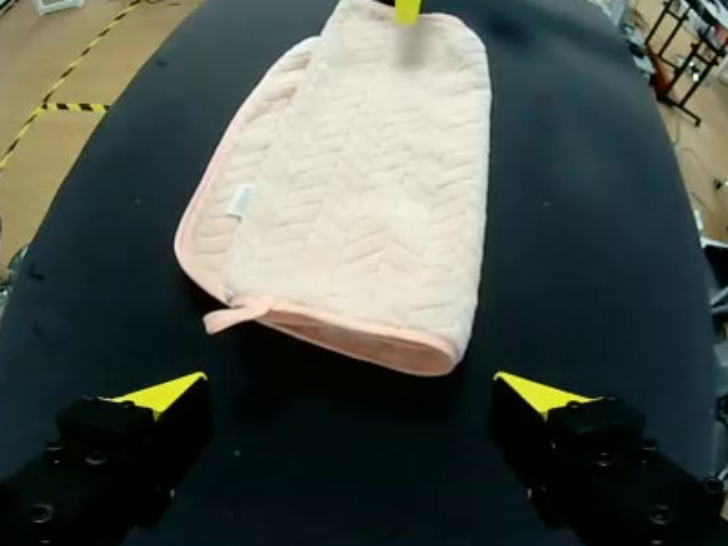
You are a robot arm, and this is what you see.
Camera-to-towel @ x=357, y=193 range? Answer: 26.1 centimetres
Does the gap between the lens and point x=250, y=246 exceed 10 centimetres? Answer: yes
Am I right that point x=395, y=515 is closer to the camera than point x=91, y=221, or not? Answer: yes
